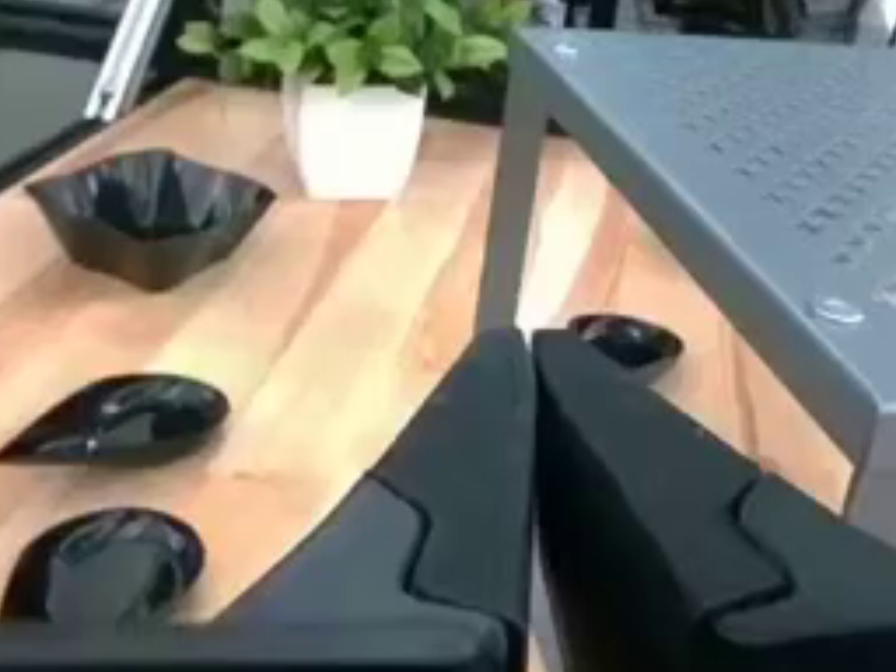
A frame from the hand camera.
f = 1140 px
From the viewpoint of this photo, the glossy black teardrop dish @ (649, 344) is 48.7 centimetres away.
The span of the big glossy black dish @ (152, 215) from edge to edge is 9.2 centimetres.
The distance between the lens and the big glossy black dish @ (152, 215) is 53.3 centimetres.
